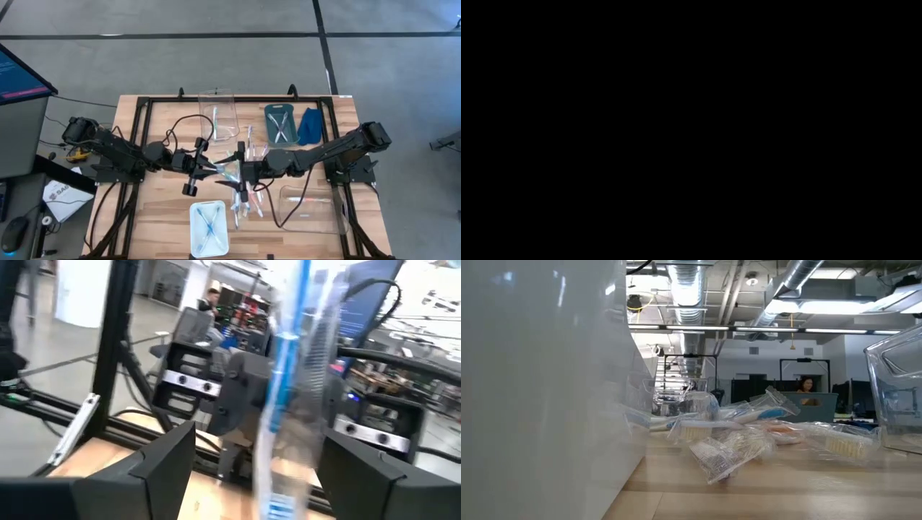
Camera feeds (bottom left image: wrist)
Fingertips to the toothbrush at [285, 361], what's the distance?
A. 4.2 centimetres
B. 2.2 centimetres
A. 4.2 centimetres
